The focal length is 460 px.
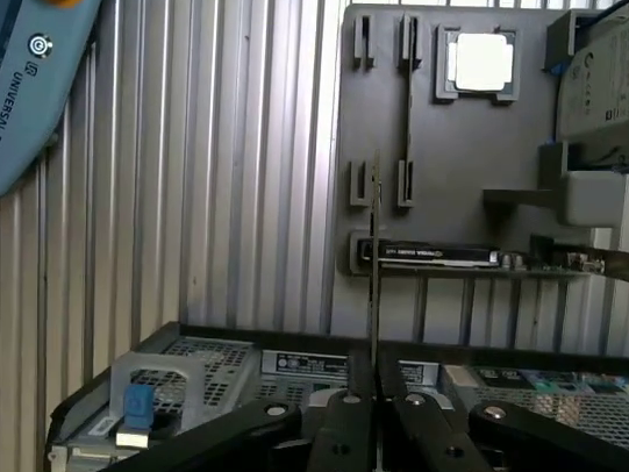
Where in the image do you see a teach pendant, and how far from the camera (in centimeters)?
(21,64), 33.3 centimeters

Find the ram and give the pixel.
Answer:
(374, 284)

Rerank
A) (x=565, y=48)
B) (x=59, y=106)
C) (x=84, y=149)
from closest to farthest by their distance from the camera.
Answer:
1. (x=565, y=48)
2. (x=59, y=106)
3. (x=84, y=149)

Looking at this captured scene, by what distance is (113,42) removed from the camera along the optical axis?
0.371 m

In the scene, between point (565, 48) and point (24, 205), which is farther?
point (24, 205)

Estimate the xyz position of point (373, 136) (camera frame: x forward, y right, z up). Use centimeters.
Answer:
(36.2, 4.7, 7.9)

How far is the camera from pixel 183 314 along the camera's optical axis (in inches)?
15.18

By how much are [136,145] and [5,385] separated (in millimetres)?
233

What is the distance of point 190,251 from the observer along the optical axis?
381 millimetres

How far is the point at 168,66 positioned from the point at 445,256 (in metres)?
0.266

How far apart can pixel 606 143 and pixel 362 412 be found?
0.907ft

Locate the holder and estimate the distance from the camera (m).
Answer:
(464, 147), 0.359 m

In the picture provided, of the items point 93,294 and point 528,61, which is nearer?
point 528,61

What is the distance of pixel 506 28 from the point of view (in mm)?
341

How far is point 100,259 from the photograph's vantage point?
38.4 cm

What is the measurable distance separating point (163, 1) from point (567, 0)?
12.83 inches

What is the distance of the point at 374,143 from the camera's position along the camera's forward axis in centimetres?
36.2

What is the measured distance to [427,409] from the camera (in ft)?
0.333

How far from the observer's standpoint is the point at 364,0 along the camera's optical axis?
14.20 inches

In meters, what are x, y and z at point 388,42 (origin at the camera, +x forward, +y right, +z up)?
(0.356, 0.059, 0.152)
